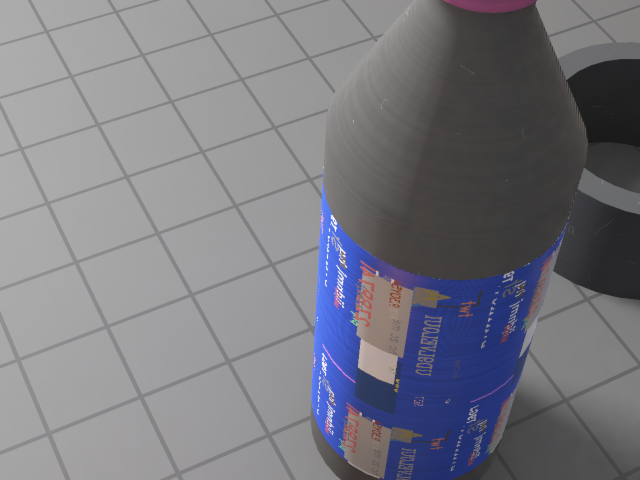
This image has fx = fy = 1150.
closer: pixel (576, 249) or pixel (401, 420):
pixel (401, 420)
closer: pixel (411, 449) or pixel (208, 307):
pixel (411, 449)
closer: pixel (494, 453) or pixel (179, 211):
pixel (494, 453)
pixel (581, 239) depth value (centimetres):
43.5
dist pixel (576, 249) to pixel (581, 239) (centimetres):
0.6
